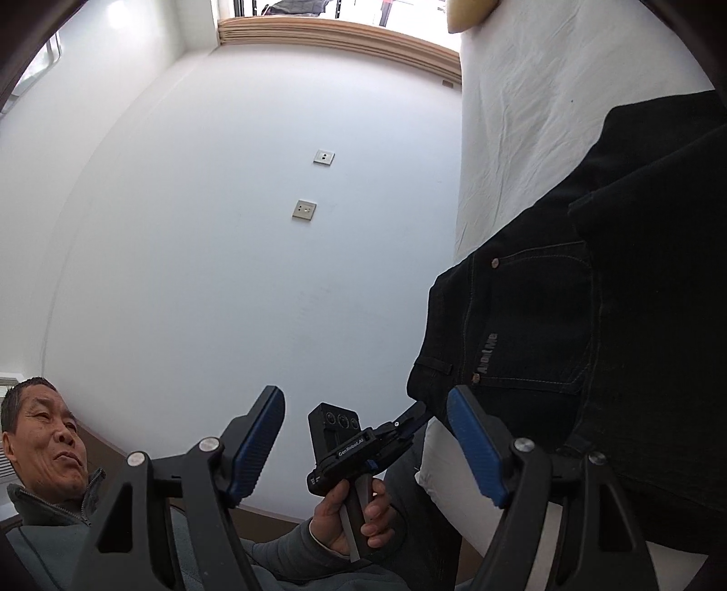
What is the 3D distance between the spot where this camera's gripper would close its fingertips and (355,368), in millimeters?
1020

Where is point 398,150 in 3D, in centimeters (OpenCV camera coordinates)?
(19.0, -88.4, 130.9)

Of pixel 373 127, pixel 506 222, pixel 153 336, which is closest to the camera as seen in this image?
pixel 506 222

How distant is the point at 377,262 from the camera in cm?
120.1

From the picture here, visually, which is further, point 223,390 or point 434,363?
point 223,390

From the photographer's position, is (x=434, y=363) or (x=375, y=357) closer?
(x=434, y=363)

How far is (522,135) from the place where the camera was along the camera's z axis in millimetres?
283

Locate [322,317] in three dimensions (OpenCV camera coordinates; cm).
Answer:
(-16.9, 1.3, 114.1)

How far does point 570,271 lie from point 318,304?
3.380 feet

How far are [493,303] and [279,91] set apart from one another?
5.947ft

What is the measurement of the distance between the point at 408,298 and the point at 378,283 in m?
0.143

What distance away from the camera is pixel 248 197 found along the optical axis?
1.152 meters

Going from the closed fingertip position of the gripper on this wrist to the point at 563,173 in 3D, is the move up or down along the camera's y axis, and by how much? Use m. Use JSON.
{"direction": "up", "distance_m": 0.183}

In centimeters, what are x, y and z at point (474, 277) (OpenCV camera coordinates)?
(13.3, -4.5, 31.5)

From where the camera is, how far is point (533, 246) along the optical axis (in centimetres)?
22.2

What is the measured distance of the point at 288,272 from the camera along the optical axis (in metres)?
1.143

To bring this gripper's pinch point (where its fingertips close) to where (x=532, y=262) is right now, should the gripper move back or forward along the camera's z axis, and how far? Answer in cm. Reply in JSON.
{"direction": "forward", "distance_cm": 9.3}

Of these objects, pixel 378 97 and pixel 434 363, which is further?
pixel 378 97

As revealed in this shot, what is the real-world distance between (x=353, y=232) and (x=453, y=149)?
0.836m

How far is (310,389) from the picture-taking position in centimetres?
110.1

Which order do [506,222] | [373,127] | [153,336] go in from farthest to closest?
1. [373,127]
2. [153,336]
3. [506,222]

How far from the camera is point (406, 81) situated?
1.428m

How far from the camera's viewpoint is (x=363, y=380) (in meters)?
1.130

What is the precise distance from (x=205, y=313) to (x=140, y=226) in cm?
64.1

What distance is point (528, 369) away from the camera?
209mm

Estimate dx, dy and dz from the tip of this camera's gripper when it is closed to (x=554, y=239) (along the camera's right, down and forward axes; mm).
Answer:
(167, -103, 68)

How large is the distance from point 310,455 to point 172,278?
0.996 m
